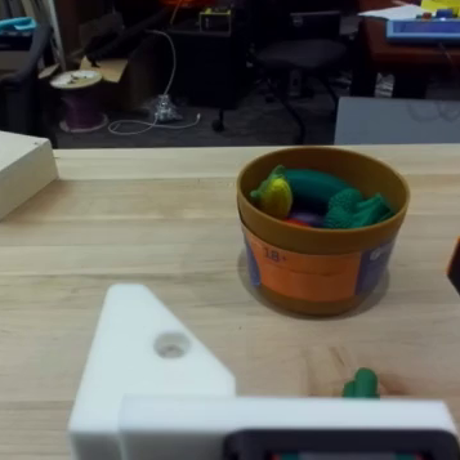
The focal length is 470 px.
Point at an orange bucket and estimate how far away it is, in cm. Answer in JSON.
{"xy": [320, 259], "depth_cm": 35.0}
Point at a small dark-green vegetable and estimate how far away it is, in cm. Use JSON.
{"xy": [361, 382], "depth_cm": 31.6}
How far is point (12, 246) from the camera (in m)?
0.49
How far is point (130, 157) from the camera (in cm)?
64.7
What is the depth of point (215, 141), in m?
2.74
